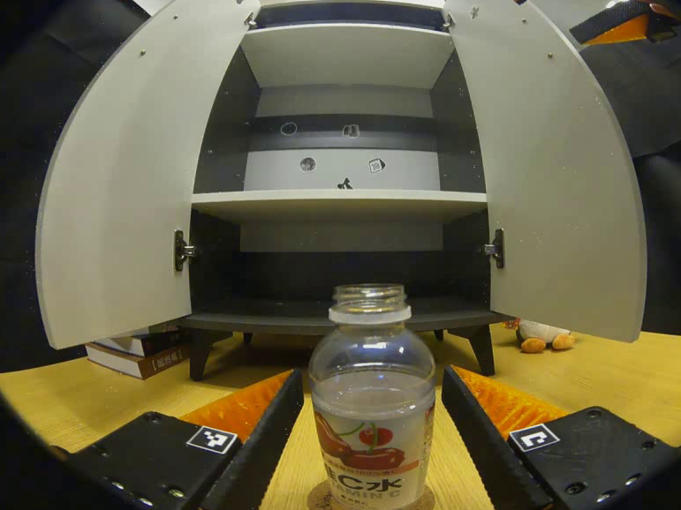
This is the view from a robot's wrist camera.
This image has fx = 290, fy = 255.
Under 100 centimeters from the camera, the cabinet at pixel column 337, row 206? Yep
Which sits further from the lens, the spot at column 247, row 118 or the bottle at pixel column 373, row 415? The spot at column 247, row 118
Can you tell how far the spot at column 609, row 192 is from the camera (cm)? About 14.9 centimeters
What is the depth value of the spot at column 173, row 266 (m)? About 0.333 meters
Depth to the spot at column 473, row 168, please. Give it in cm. About 43.3 centimeters
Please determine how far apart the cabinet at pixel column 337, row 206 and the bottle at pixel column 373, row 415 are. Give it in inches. About 14.4 inches
